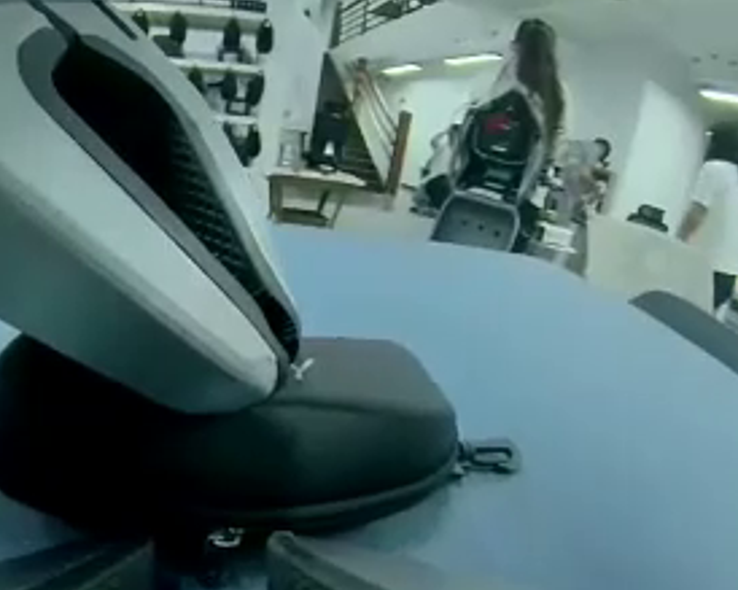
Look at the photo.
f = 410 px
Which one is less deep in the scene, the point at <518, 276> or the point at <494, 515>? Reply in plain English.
The point at <494, 515>, by the look of it.
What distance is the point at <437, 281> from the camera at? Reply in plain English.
Around 47.3 cm.
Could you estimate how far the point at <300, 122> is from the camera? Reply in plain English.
Close to 538.5 cm.
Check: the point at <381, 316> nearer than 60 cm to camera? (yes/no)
Yes
